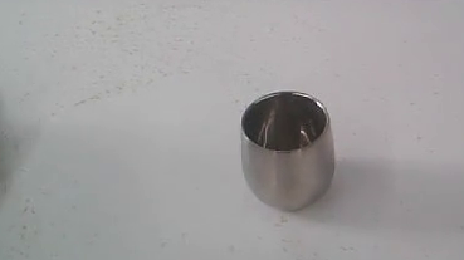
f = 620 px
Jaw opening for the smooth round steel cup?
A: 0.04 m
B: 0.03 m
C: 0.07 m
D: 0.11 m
C
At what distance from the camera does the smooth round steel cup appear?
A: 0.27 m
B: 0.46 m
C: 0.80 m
B
